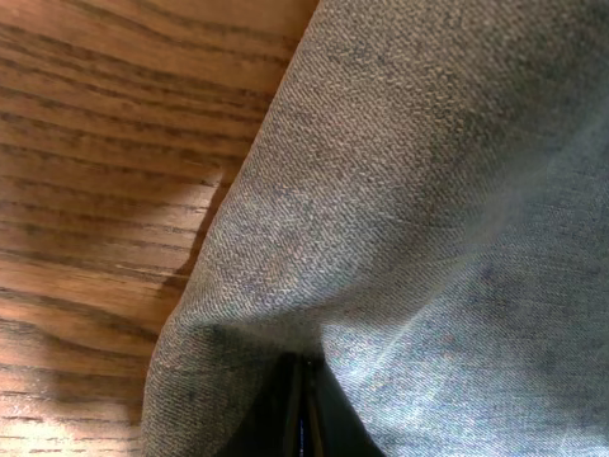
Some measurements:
The distance from the camera to the point at (140,112) is 0.077 meters.
The scene depth at the point at (490,265) is 0.102 meters.
Taking depth into account, the point at (170,276) and the point at (246,189) are 0.025 meters apart.
